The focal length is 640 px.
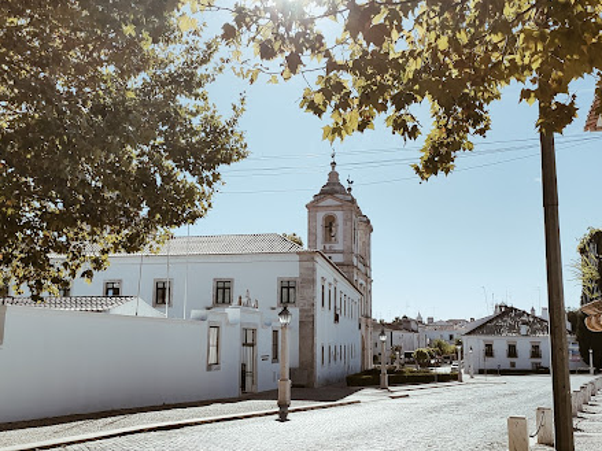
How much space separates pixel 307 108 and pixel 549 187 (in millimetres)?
2226

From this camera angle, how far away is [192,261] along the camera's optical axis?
3719 cm

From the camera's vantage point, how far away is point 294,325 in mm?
34881

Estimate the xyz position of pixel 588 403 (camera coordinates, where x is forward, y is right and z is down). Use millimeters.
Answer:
(22321, 9911, 6151)

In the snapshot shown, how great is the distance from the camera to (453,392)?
3065 cm

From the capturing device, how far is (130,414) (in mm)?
16736

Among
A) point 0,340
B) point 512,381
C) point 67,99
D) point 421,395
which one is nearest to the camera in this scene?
point 67,99

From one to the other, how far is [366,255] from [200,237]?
20.5 meters

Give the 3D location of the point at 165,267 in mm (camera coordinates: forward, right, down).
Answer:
(37691, -8069, 2531)

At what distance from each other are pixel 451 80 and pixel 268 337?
85.3ft

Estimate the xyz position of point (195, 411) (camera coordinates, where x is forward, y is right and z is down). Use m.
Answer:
(17.82, -2.97, 5.24)

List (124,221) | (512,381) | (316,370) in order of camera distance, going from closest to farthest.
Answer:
1. (124,221)
2. (316,370)
3. (512,381)

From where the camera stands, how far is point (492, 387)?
36875mm

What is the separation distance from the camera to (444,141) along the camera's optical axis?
6587 mm

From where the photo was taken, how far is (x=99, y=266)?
1179 centimetres

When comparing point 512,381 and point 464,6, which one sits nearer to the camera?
point 464,6

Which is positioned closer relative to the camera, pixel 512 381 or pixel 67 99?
pixel 67 99

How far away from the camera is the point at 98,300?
2410 cm

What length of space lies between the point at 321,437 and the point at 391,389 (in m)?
21.2

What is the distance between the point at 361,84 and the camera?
5.76 m

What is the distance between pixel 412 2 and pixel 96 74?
5.86m

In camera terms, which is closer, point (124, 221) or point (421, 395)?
point (124, 221)

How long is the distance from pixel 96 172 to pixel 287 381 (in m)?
10.9
